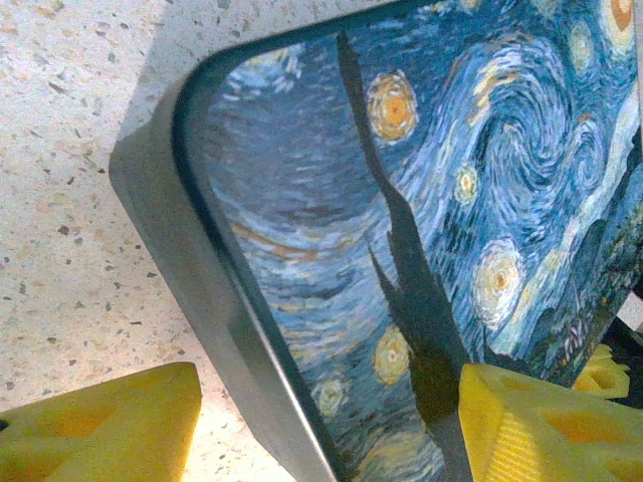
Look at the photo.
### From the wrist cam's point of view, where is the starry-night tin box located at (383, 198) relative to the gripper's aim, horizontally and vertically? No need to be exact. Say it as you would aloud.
right ten millimetres, up forty-eight millimetres

